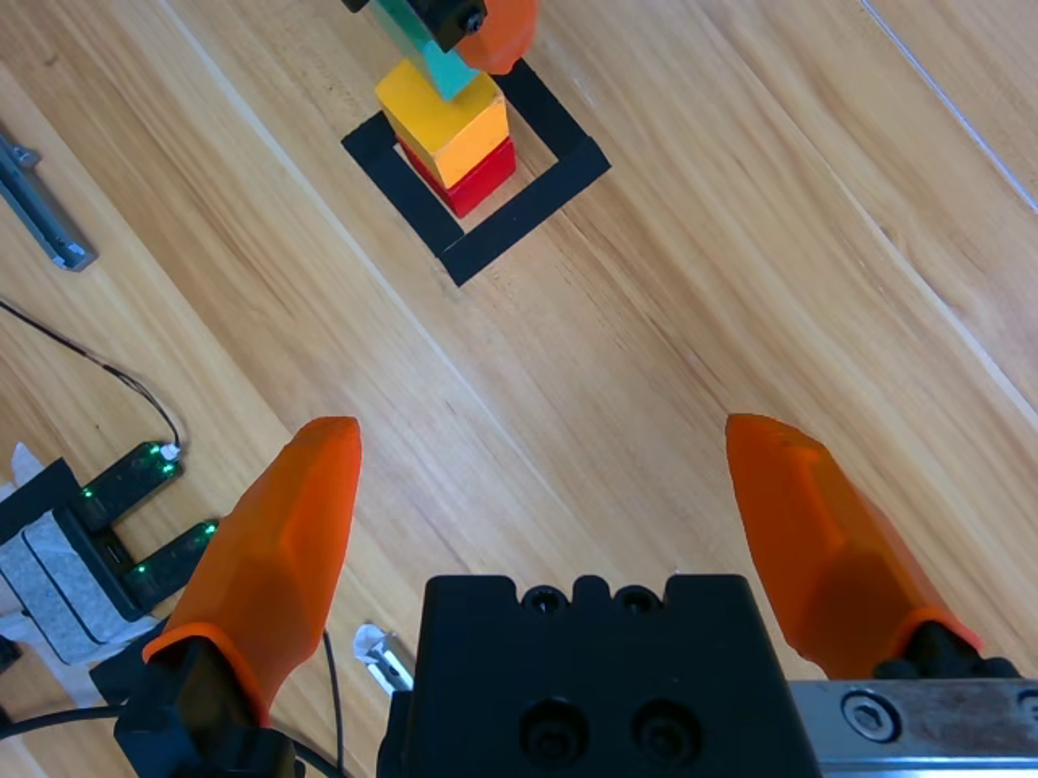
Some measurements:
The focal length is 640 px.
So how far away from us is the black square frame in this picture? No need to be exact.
33 centimetres.

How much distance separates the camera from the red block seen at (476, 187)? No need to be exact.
31 centimetres.

